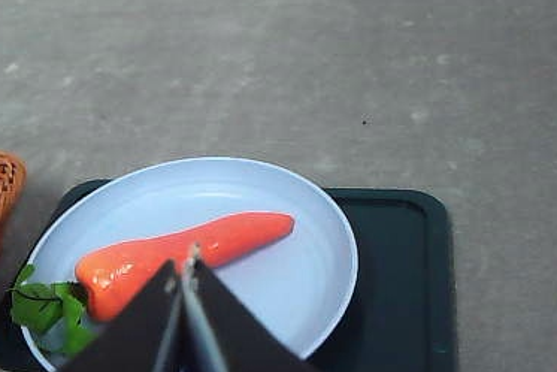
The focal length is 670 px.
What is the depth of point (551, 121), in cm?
47.7
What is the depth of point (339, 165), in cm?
48.2
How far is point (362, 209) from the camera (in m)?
0.439
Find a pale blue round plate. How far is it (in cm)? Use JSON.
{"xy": [320, 269], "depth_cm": 39.4}
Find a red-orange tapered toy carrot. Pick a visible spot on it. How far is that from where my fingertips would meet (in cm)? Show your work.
Where the fingertips would meet: at (187, 309), depth ~ 12.3 cm
Red-orange tapered toy carrot: at (178, 247), depth ~ 39.6 cm
Forward = object depth - fingertip depth = 39.6 - 12.3 = 27.3 cm
Right of the fingertips ~ -0.3 cm
Down from the fingertips ~ 2.9 cm
Straight-line distance = sqrt(forward**2 + right**2 + down**2) = sqrt(27.3**2 + (-0.3)**2 + 2.9**2) = 27.5 cm
